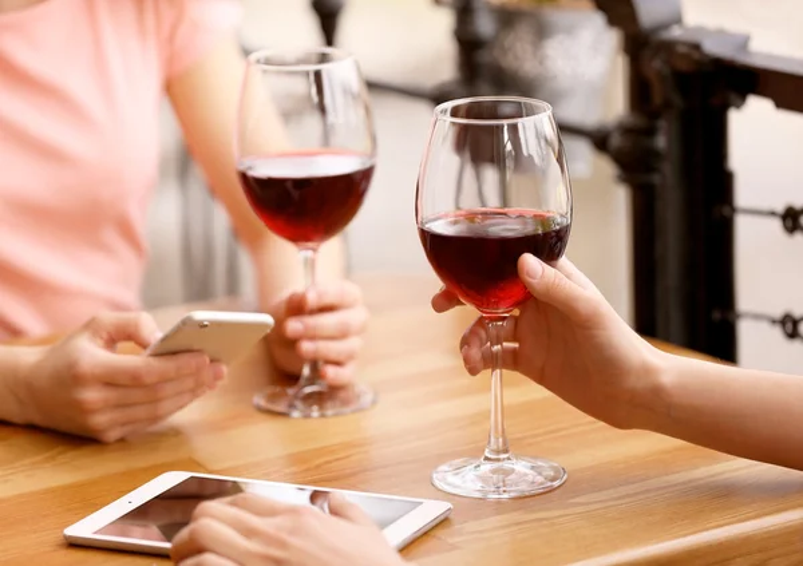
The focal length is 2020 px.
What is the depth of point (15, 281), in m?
1.523
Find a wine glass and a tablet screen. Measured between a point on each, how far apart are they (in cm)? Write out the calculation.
Wine glass: pixel (485, 245), depth ~ 104.3 cm
Tablet screen: pixel (202, 490), depth ~ 106.0 cm
Difference across the image ~ 19.6 cm
Depth difference = 106.0 - 104.3 = 1.7 cm
Straight-line distance = sqrt(difference across the image**2 + depth difference**2) = sqrt(19.6**2 + 1.7**2) = 19.7 cm
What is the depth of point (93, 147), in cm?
150.6
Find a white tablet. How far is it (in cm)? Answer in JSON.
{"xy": [190, 490], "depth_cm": 106.2}
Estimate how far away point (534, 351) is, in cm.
111.9
